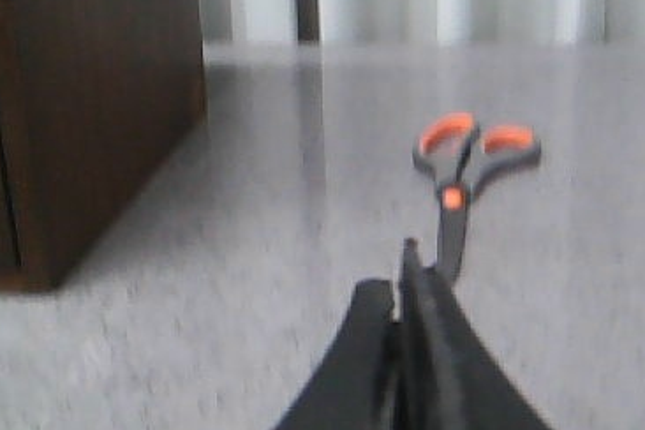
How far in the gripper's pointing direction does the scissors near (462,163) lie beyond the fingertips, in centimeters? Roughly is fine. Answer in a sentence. Measured along the approach axis, the fingertips are short of the scissors near (462,163) by 38 centimeters.
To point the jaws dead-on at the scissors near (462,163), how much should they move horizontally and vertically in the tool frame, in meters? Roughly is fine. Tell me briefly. You'd move 0.04 meters right and 0.15 meters down.
